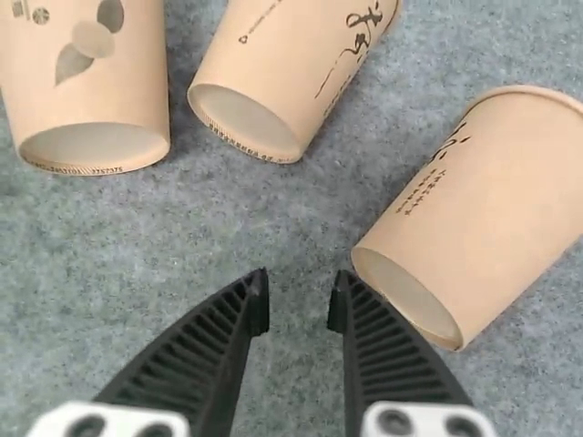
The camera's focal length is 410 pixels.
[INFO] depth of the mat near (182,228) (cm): 17.4
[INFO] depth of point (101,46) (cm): 13.5
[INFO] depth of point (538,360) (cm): 17.9
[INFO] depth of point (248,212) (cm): 18.1
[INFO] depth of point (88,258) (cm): 16.4
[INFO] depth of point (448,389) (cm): 8.4
